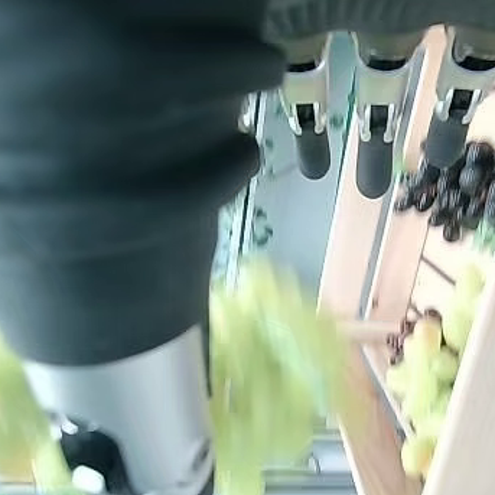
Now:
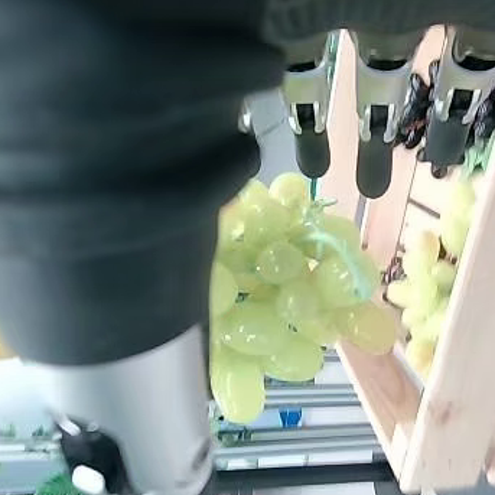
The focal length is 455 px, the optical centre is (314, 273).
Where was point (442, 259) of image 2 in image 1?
[444, 348]
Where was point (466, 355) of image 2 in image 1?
[463, 470]
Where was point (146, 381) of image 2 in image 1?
on the gripper
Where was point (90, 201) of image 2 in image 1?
on the gripper
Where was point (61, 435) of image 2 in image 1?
on the gripper
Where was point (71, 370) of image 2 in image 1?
on the gripper
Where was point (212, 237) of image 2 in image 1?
on the gripper
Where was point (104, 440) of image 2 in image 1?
on the gripper
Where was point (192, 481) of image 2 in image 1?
on the gripper
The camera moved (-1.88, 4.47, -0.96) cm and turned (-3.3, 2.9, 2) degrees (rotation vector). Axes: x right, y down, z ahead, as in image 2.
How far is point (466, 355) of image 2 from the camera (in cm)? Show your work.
Match in image 1: (463, 470)
Lens distortion: small
Corrected for the turn = (463, 470) rotated by (3.3, -2.9, -2) degrees = (441, 432)
Shift in y = 432 - 355 = 77 px
Pixels from centre = 432 - 273 = 159 px
Depth = (focal length × move down - pixels from centre × move ahead) / shift = (455 × 4.47 - 159 × (-0.96)) / 77 = (2033.85 - (-152.64)) / 77 = 2186.49 / 77 = 28.4 cm
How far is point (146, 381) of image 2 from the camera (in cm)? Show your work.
Match in image 1: it moves with the camera, so can't triangulate
Depth by eye ≈ 6.3 cm
